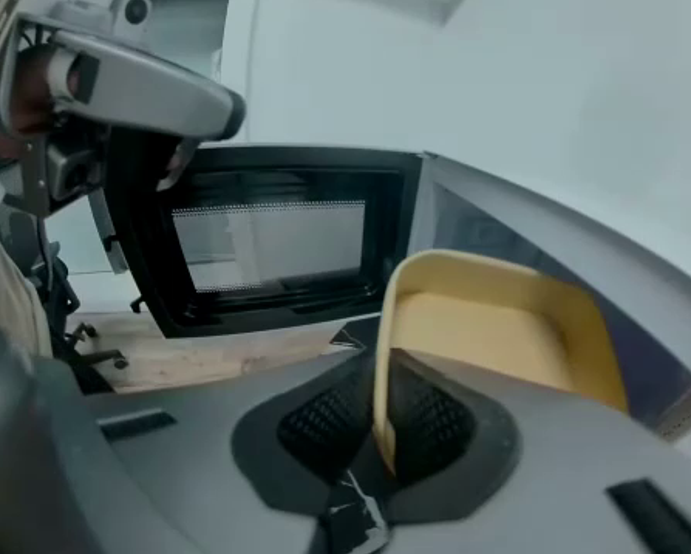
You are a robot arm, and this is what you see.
Point to a dark open door. (260,246)
Tell me the distance between the camera and point (512,64). Write numbers in words. forty-seven centimetres
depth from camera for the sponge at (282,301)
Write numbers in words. no sponge in this image
Depth of the shallow yellow plastic container at (500,339) from the viewer? Write numbers in words. fourteen centimetres
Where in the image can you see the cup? not in view
